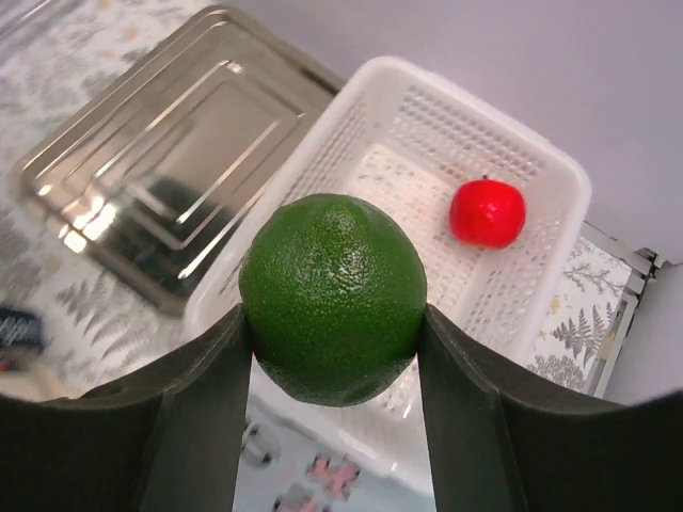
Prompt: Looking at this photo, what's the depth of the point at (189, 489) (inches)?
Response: I'd estimate 3.1 in.

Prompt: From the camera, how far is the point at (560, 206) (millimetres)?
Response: Depth: 421 mm.

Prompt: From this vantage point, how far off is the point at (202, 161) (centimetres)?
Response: Maybe 48.0 cm.

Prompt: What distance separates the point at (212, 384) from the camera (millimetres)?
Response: Roughly 91 mm from the viewpoint.

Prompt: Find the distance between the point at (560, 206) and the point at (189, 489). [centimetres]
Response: About 43.6 cm.

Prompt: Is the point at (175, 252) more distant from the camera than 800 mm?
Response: no

